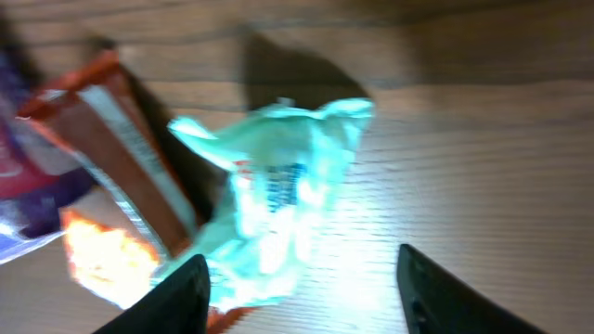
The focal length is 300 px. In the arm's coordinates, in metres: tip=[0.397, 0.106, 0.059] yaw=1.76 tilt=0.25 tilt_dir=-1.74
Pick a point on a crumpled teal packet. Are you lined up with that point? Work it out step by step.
Crumpled teal packet: pixel (279, 199)
Going straight down, the gripper lands at: (314, 218)
Offset right in the image ≈ -0.014 m
Offset up in the image ≈ 0.010 m
Image right, in the arm's axes = (cos(yaw), sin(yaw)) = (cos(1.76), sin(1.76)) = (-0.188, 0.982)
Image up, in the arm's axes = (-sin(yaw), cos(yaw)) = (-0.982, -0.188)
Move = offset right · image right + offset up · image up = -0.014 · (-0.188, 0.982) + 0.010 · (-0.982, -0.188) = (-0.007, -0.016) m
New position = tip + move = (0.397, 0.106) + (-0.007, -0.016) = (0.390, 0.090) m
Length of the move = √((-0.007)² + (-0.016)²) = 0.017 m
Lined up (within 0.02 m)? 0.017 < 0.02, so yes
